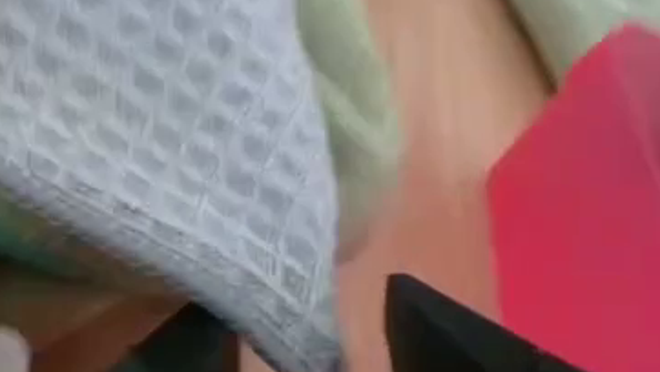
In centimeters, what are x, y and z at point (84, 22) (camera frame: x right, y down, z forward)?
(-3.8, -2.5, 8.7)

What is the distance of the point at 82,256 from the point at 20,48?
0.046 metres

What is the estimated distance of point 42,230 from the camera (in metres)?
0.105

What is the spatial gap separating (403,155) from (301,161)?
122mm

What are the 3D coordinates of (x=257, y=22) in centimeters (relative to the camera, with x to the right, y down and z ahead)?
(-1.3, -2.9, 10.5)

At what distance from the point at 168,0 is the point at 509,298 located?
0.144 m

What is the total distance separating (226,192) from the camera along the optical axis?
93mm

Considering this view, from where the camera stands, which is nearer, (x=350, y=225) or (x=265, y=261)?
(x=265, y=261)

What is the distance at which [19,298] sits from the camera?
12.3cm

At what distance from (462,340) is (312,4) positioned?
91 mm

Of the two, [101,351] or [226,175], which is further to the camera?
[101,351]

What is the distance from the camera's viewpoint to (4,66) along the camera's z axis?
0.080 meters

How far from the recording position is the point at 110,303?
0.138 m

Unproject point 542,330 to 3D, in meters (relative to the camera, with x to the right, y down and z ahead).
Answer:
(0.059, 0.041, 0.174)

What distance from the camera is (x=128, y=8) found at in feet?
0.300

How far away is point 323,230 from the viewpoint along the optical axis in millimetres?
100

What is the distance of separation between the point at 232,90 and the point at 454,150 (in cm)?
15.0

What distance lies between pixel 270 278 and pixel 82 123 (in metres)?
0.037

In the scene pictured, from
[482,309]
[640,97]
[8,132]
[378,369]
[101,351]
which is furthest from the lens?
[640,97]

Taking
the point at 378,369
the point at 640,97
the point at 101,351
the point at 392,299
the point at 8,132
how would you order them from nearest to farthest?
the point at 8,132
the point at 392,299
the point at 101,351
the point at 378,369
the point at 640,97

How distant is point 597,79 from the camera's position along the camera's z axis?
0.193 meters

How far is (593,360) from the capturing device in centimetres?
15.3

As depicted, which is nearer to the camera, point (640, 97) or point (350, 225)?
point (350, 225)
